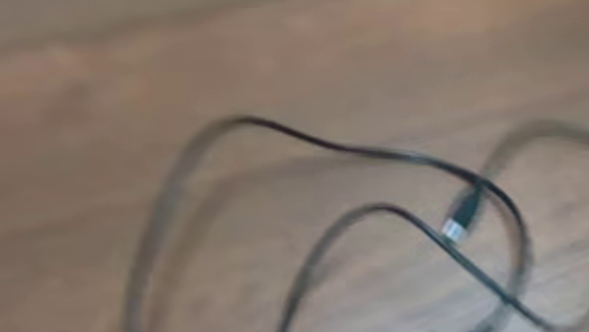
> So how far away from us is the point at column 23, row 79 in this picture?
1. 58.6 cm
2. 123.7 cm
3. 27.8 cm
1. 58.6 cm
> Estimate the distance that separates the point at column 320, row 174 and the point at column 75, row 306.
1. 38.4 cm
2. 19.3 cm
2. 19.3 cm
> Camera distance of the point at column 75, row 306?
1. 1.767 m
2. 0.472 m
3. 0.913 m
2. 0.472 m
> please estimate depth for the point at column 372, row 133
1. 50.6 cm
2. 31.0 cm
1. 50.6 cm
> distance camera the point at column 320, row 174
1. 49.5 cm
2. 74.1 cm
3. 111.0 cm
1. 49.5 cm
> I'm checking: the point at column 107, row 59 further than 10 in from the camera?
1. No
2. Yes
2. Yes
